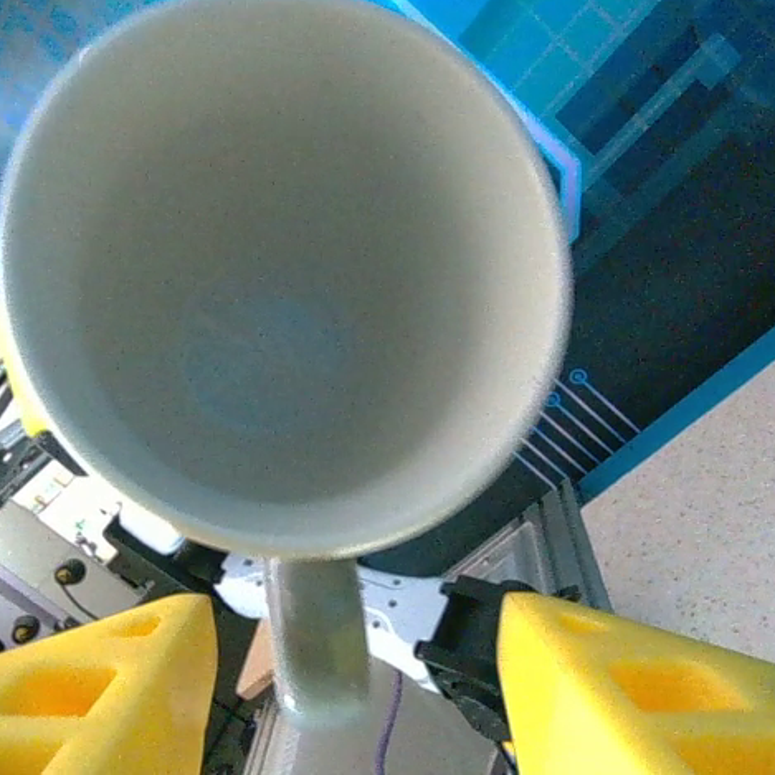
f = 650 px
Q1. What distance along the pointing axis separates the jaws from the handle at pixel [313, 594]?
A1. 0.8 cm forward.

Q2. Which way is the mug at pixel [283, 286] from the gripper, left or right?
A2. Going by the photo, left.

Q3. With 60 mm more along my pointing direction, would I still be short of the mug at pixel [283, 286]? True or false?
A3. false

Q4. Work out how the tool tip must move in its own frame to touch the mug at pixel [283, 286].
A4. Go 1.3 cm left, 3.7 cm up and 4.3 cm forward.

